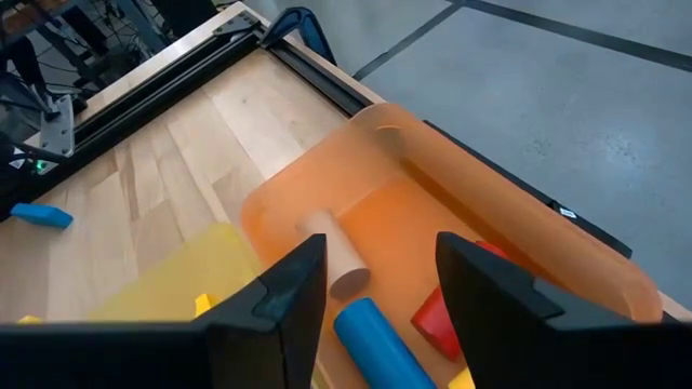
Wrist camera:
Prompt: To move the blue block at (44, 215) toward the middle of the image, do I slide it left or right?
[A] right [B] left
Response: [A]

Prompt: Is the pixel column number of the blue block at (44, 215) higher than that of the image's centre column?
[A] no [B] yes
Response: [A]

